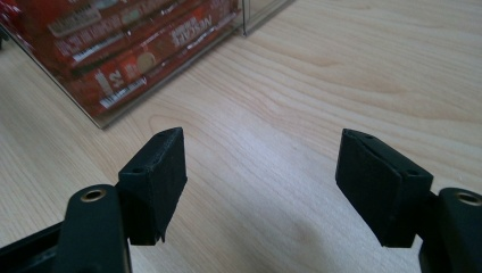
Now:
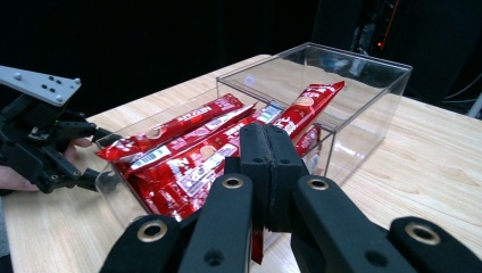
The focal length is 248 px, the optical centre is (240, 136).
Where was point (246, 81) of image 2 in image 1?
out of view
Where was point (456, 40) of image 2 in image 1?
out of view
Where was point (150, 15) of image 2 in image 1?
out of view
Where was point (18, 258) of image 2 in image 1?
out of view
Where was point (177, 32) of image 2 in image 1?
out of view
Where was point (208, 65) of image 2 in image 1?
out of view
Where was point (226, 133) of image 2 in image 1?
out of view
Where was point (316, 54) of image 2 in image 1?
out of view
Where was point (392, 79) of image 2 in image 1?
out of view
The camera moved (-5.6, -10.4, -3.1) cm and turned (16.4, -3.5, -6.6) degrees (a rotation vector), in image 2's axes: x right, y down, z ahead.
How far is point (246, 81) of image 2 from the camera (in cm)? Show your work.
Same point in image 1: out of view, so can't triangulate
Depth ~ 32.5 cm
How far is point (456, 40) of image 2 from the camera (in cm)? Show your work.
Same point in image 1: out of view, so can't triangulate
Depth ~ 127.8 cm
